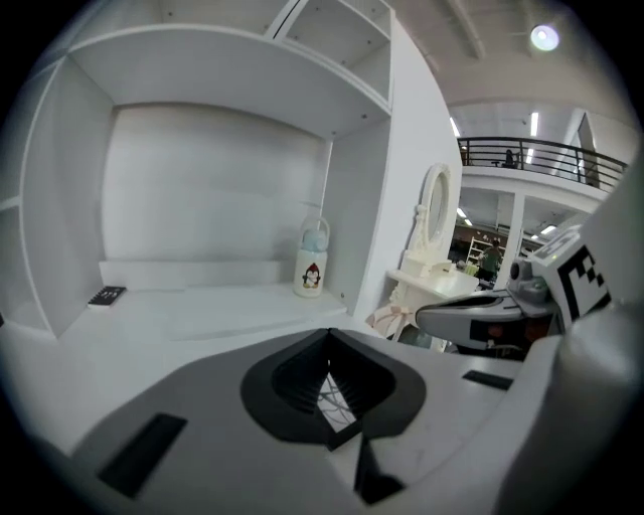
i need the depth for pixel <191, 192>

30.3 cm

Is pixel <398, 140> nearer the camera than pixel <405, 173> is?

yep

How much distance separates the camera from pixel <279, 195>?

43.4 cm

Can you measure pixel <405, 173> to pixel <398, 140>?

18.0 cm

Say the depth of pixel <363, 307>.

82.9 cm

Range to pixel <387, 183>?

66.0 cm

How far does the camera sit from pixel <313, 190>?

48.7 cm

